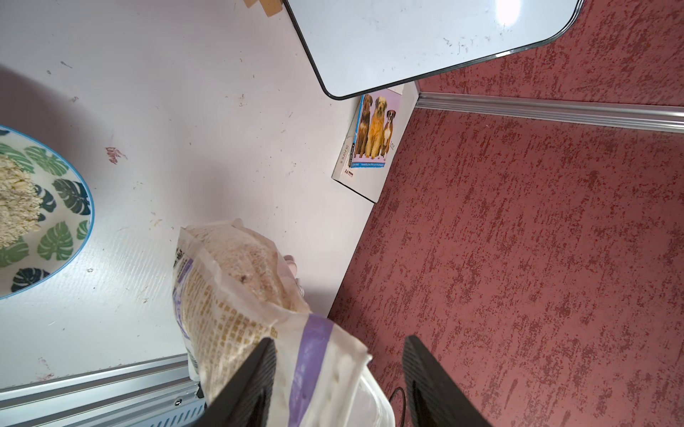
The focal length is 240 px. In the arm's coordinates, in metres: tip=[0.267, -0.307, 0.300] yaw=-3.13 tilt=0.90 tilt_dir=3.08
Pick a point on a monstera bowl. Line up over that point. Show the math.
Monstera bowl: pixel (55, 241)
Spot straight below the gripper: (123, 174)
Gap right in the picture ≈ -0.064 m
Gap up in the picture ≈ -0.026 m
Picture right, in the arm's axes = (cos(yaw), sin(yaw)) = (cos(-3.13), sin(-3.13)) = (-1.000, -0.012)
Picture up, in the arm's axes = (-sin(yaw), cos(yaw)) = (0.012, -1.000)
Move = gap right · picture right + gap up · picture up = -0.064 · (-1.000, -0.012) + (-0.026) · (0.012, -1.000) = (0.064, 0.027) m
Goal = tip + move = (0.267, -0.307) + (0.064, 0.027) = (0.331, -0.280) m
Length of the move = √(0.064² + 0.027²) = 0.069 m
Lined up before the move (within 0.02 m)? 0.069 ≥ 0.02, so no
